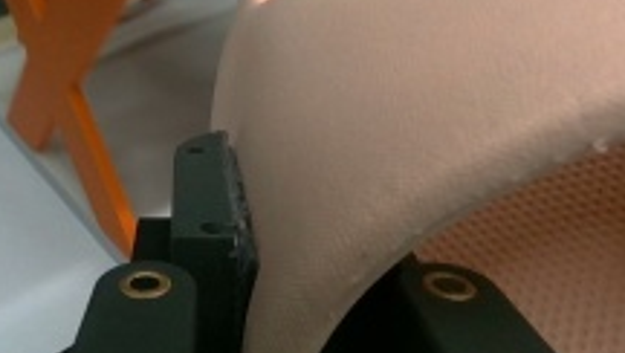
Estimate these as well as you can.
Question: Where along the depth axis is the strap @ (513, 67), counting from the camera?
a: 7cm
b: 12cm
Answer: a: 7cm

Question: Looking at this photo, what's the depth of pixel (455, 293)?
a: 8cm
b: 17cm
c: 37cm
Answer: a: 8cm

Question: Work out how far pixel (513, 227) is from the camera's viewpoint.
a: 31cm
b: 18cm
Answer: b: 18cm

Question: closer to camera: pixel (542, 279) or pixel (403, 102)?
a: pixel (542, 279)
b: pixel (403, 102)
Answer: b: pixel (403, 102)

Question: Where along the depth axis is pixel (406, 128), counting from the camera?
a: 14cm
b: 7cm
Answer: b: 7cm

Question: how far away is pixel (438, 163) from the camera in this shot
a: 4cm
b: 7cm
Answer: b: 7cm

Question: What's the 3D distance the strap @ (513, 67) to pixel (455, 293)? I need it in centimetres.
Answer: 3cm

